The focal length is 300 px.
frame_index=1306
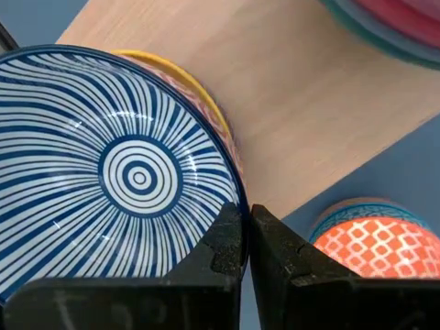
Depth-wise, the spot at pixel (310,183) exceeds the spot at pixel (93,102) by 0.037 meters.
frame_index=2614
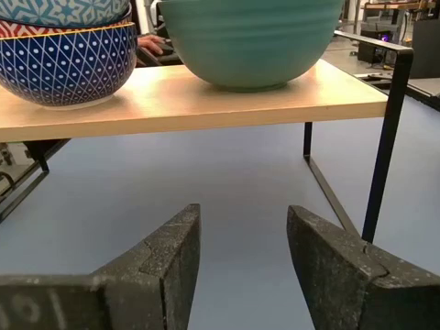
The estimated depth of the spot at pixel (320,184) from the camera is 0.418 meters.
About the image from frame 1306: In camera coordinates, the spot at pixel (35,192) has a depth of 0.151 meters.
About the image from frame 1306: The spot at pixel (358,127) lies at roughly 0.164 meters from the camera.
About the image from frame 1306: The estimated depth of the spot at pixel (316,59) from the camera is 0.163 meters.
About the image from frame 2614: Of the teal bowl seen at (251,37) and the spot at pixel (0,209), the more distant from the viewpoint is the spot at pixel (0,209).
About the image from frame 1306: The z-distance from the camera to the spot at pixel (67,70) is 0.122 meters.
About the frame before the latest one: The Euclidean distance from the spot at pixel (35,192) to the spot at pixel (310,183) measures 0.150 meters.
